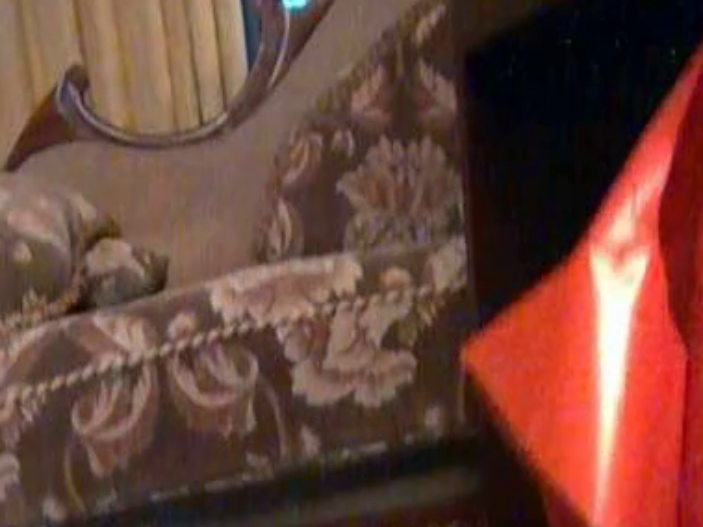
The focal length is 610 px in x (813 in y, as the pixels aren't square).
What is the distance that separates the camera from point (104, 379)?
84.8 centimetres

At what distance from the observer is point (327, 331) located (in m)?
0.89

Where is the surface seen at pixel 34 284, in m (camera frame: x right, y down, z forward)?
(-0.565, 0.026, 1.009)

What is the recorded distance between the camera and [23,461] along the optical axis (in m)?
0.82

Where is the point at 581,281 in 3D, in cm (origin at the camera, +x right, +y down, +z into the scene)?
(8.5, 0.6, 24.2)

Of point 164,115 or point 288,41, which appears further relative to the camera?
point 164,115

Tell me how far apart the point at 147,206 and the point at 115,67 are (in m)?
0.76

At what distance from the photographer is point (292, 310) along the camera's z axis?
897 mm

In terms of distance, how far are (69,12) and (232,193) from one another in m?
1.03

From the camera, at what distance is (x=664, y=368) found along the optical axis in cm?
23.2

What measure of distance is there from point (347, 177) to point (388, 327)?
64.8 cm

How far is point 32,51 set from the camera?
7.235ft

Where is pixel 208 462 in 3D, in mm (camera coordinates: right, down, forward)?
(-211, 220, 856)

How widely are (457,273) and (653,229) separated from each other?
0.71m

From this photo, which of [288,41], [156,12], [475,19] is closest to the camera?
[475,19]

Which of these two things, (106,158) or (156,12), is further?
(156,12)

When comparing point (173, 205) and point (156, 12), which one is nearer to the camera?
point (173, 205)

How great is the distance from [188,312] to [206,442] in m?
0.15

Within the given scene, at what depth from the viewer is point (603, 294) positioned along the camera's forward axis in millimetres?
237

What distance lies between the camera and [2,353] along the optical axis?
2.861ft

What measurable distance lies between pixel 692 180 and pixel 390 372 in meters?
0.68

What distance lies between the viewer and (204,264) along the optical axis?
165.1 cm

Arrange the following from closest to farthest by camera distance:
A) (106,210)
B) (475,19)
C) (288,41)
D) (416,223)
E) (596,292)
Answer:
(596,292) < (475,19) < (416,223) < (106,210) < (288,41)
